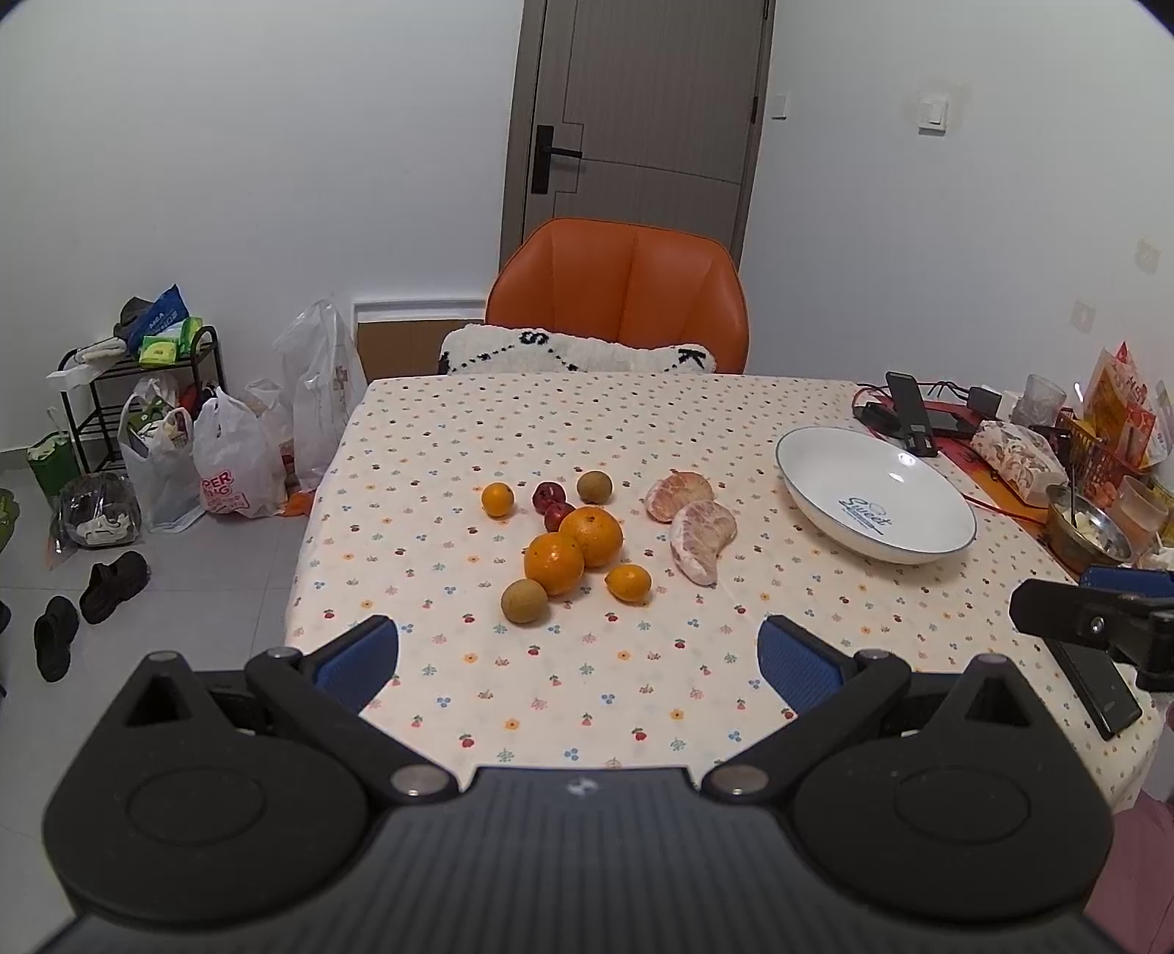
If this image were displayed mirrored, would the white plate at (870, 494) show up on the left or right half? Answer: Left
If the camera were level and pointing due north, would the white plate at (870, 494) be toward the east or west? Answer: East
